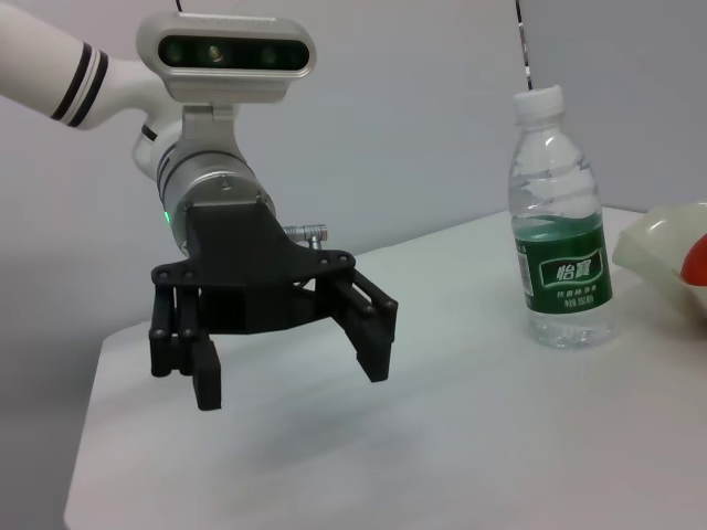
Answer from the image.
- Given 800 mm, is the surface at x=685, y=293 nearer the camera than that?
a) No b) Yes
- b
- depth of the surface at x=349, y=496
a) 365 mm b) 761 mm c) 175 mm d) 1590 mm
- a
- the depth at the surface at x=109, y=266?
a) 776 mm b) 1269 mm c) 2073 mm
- a
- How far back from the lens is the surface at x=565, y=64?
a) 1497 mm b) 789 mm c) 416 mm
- b
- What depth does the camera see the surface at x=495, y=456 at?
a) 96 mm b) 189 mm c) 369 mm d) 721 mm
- c
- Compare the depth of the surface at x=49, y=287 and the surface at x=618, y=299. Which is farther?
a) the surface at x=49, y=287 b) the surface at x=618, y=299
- a
